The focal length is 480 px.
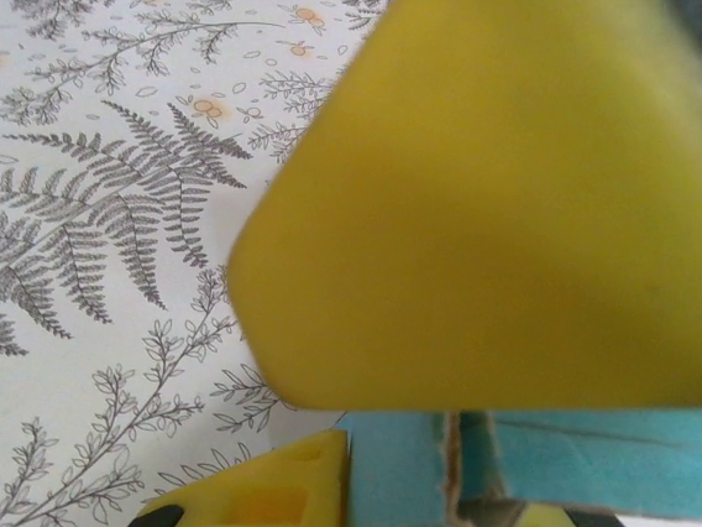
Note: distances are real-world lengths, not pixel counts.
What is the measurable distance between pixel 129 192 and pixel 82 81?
2.84 inches

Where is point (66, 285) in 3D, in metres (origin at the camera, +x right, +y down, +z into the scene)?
(-0.099, 0.008, 0.168)

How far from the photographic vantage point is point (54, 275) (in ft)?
0.556

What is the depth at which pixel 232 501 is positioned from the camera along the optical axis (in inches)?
2.79

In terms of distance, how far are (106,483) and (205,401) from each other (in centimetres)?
3.5

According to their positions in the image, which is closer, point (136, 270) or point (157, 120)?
point (136, 270)

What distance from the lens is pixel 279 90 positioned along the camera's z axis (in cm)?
26.0

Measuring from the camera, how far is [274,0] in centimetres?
31.1

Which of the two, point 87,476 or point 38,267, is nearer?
point 87,476

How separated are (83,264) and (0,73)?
0.363 ft

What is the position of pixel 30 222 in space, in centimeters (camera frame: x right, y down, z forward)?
(-11.8, -1.5, 17.8)

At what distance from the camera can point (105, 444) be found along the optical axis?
0.143 meters

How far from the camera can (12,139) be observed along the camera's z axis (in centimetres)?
19.8

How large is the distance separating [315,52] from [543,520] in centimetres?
28.3

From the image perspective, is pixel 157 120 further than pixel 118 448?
Yes

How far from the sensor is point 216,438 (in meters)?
0.152

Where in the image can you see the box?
[399, 481]

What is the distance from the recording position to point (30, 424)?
141mm
